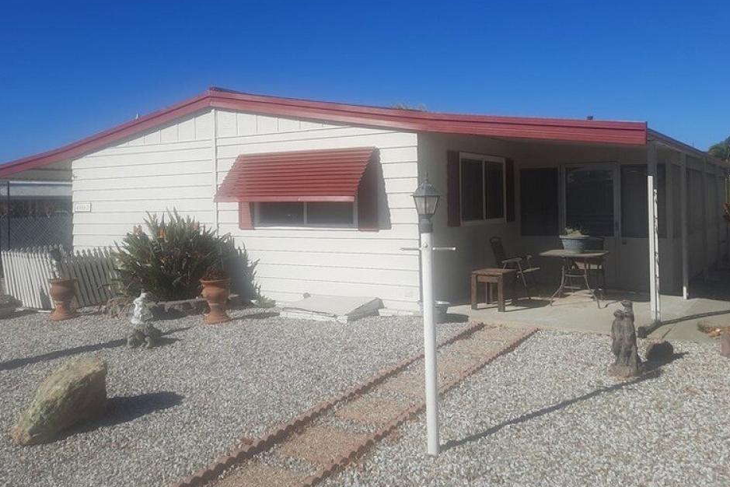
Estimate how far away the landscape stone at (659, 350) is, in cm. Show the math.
Opposite edges: (644, 353), (674, 353)
Physical span ~ 29.3 cm
Span in pixels = 674 - 644 = 30 px
Focal length ~ 620 px
Depth = focal length * physical span / span in pixels = 620 * 29.3 / 30 = 605.5 cm
